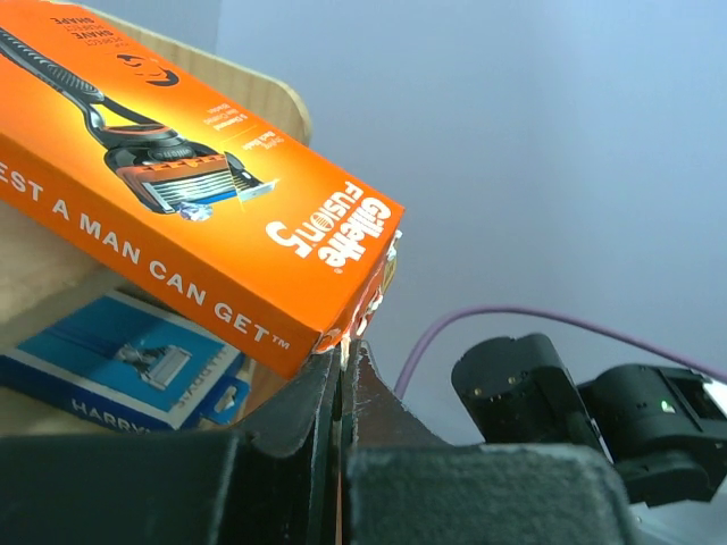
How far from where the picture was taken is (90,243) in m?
0.14

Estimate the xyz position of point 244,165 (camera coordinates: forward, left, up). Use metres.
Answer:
(0.165, 0.047, 0.041)

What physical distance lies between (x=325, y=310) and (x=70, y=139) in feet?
0.32

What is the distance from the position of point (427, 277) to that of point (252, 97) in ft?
1.37

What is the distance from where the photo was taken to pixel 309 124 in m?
0.33

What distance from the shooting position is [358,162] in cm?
63.5

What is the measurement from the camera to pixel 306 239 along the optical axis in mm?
149

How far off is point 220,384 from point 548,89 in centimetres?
49.2

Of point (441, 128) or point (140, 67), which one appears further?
point (441, 128)

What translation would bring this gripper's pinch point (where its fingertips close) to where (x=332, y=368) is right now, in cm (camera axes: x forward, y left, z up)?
(-3.5, 0.2, 0.1)

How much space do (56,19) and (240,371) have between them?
30.7 centimetres

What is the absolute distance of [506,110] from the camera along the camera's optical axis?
1.813 feet

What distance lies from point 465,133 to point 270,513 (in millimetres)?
585

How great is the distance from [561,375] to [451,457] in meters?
0.26

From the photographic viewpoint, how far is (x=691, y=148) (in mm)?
514

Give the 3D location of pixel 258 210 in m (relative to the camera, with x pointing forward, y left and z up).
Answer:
(0.149, 0.038, 0.022)

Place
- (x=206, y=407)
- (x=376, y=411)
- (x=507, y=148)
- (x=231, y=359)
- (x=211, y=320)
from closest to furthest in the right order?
(x=376, y=411), (x=211, y=320), (x=206, y=407), (x=231, y=359), (x=507, y=148)

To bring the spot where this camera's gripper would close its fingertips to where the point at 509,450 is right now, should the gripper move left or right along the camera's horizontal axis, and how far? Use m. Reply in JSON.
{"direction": "right", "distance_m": 0.019}

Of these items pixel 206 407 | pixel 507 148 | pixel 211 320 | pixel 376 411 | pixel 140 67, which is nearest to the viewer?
pixel 376 411

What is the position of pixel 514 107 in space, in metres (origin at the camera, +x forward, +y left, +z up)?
(0.549, -0.178, 0.211)

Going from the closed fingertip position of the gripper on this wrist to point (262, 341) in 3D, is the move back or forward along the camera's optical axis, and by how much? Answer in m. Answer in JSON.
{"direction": "back", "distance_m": 0.018}

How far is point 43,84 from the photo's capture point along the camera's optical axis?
15.1 centimetres

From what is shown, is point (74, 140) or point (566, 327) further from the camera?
point (566, 327)

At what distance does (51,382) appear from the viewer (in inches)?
12.85

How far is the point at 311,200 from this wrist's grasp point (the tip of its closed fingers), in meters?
0.06

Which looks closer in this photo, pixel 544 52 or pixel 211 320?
pixel 211 320

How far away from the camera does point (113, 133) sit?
0.15 metres
